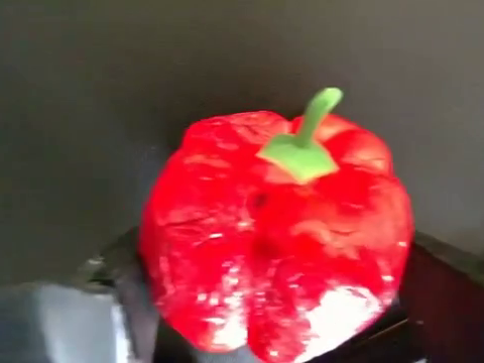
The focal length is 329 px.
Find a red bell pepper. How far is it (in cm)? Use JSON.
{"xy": [275, 232], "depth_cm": 7.2}
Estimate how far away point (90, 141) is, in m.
0.116
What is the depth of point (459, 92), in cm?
11.5
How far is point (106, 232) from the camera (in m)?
0.131
